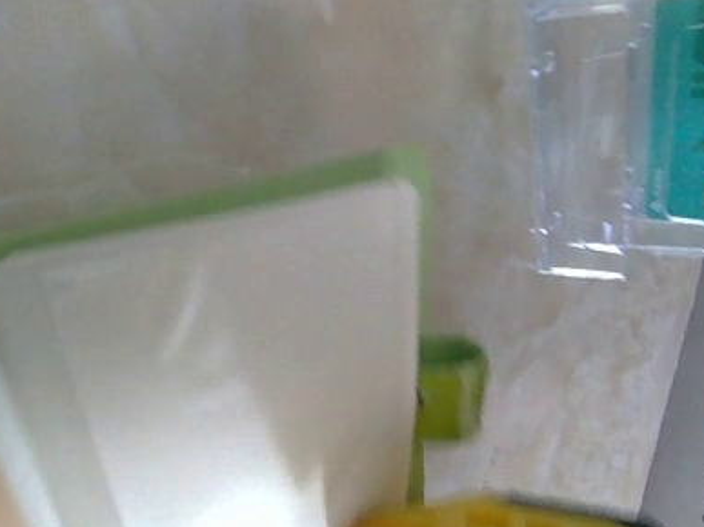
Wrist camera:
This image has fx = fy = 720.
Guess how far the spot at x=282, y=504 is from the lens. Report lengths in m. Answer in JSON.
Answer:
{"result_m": 0.135}
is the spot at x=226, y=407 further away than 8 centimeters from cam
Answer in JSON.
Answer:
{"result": true}
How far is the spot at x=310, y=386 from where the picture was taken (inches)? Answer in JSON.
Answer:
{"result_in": 5.2}
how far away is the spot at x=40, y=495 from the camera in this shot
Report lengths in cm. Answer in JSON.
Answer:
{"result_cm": 10.8}
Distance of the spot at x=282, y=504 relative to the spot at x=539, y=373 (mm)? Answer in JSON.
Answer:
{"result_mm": 197}
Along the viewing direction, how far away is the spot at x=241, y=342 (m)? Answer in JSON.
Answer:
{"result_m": 0.121}
